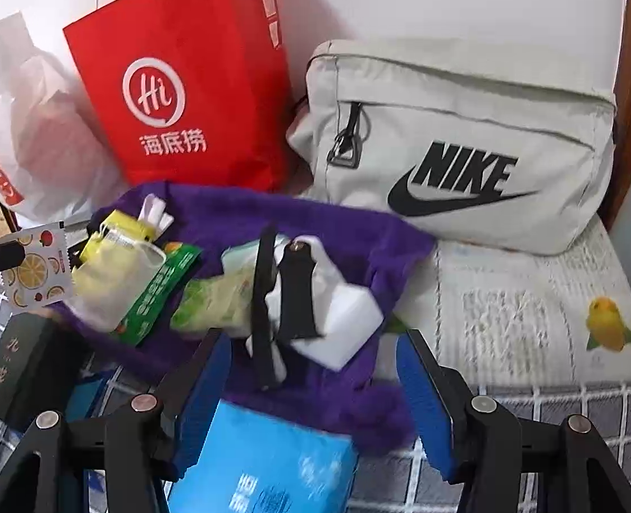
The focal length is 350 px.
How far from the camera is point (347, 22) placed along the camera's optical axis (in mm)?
349

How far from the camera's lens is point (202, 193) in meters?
0.38

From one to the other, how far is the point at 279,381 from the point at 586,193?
33.8 cm

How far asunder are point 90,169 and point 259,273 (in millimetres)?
327

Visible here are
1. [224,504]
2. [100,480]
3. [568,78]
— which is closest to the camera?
[224,504]

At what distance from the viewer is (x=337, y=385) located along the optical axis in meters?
0.21

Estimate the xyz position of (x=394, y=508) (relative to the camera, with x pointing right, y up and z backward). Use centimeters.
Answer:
(5.1, -16.4, -17.7)

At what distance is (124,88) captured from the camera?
314mm

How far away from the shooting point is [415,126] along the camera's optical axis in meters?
0.28

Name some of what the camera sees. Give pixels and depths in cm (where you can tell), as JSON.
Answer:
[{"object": "thin fruit-print sachet", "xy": [40, 269], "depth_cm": 20.3}, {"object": "blue tissue pack", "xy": [262, 500], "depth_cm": 14.6}, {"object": "dark green box", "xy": [21, 371]}, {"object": "grey Nike bag", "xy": [464, 146], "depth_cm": 27.2}]

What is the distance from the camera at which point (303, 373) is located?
247 mm

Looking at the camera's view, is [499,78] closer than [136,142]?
Yes

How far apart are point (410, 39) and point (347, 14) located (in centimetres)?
10.7

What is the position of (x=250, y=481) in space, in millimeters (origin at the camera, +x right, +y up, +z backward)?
(-34, -120, -154)

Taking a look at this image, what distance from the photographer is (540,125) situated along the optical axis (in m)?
0.25

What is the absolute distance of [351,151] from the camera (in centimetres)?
31.6

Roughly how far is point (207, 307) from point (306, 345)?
8.8cm
